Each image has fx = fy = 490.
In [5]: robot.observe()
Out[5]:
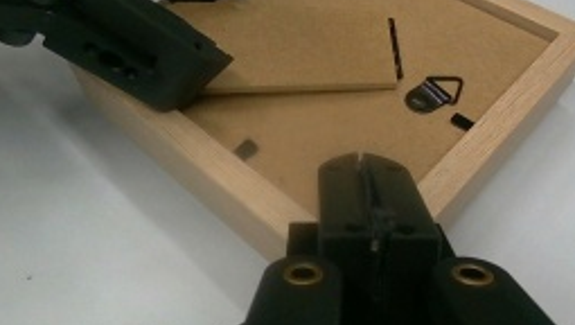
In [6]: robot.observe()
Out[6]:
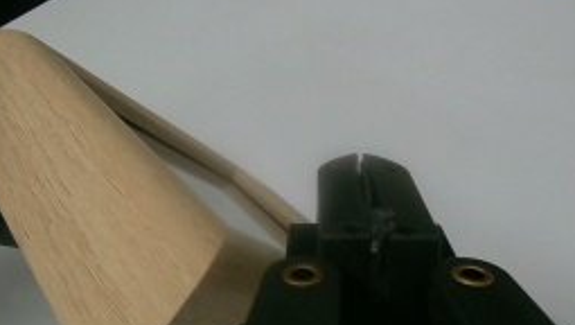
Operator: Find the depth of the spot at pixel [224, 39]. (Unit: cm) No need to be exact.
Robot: about 35 centimeters
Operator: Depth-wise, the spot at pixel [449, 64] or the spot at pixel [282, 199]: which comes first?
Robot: the spot at pixel [282, 199]
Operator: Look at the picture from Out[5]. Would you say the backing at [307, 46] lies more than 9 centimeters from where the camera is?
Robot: yes
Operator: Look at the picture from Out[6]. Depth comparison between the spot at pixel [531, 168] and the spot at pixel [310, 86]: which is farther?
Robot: the spot at pixel [310, 86]
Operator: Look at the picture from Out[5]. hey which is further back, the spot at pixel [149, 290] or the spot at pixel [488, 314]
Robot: the spot at pixel [149, 290]
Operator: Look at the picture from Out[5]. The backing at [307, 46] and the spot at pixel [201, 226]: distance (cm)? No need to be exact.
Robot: about 6 centimeters
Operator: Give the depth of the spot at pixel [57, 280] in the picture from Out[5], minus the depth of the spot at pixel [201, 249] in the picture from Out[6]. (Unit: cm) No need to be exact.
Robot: 7 centimeters
